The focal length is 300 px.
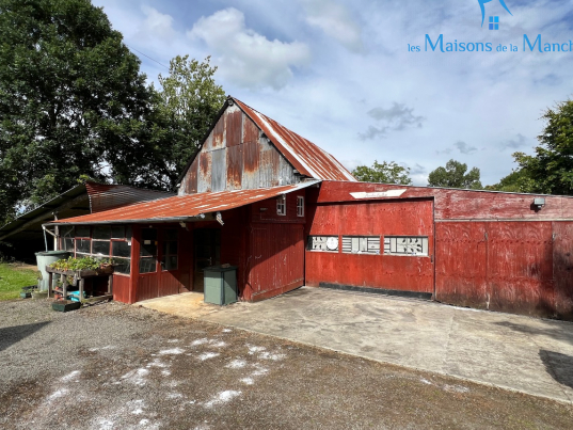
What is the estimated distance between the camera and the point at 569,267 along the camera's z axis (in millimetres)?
7706

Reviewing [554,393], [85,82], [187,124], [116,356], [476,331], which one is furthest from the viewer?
[187,124]

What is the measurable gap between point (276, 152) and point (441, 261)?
6891mm

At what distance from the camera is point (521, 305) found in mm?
8220

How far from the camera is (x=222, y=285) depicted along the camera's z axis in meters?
8.36

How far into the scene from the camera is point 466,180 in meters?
48.6

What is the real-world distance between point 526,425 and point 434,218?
6.67 metres

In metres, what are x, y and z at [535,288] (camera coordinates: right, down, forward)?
(6.45, 1.93, 8.07)

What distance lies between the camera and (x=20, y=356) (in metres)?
4.84

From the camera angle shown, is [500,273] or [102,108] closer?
[500,273]

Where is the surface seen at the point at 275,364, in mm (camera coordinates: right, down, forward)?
(-181, 2433, 4814)

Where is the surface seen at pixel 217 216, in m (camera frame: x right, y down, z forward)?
(-1.63, 0.03, 6.97)

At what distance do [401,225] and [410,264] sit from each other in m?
1.26

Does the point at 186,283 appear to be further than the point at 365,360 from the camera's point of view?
Yes

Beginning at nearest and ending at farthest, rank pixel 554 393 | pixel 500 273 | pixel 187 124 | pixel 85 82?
1. pixel 554 393
2. pixel 500 273
3. pixel 85 82
4. pixel 187 124

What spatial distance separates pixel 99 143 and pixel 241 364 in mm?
18529

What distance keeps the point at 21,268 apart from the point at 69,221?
1020 cm

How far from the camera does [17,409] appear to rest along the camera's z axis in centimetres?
337

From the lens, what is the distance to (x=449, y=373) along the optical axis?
460 cm

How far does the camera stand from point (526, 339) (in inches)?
246

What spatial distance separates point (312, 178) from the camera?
11392 millimetres

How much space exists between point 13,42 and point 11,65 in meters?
2.12

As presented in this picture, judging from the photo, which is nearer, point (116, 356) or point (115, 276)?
point (116, 356)
